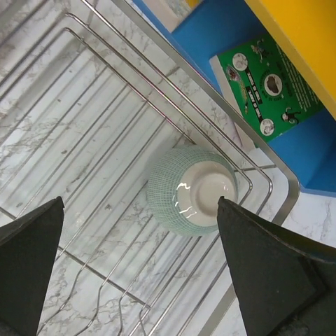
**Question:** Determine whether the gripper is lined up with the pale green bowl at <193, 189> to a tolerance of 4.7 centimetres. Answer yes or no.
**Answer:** no

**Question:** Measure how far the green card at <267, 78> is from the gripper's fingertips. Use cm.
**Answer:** Around 29.9 centimetres, I'd say.

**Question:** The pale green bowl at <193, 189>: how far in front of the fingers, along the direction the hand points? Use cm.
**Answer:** The pale green bowl at <193, 189> is 8.5 centimetres ahead.

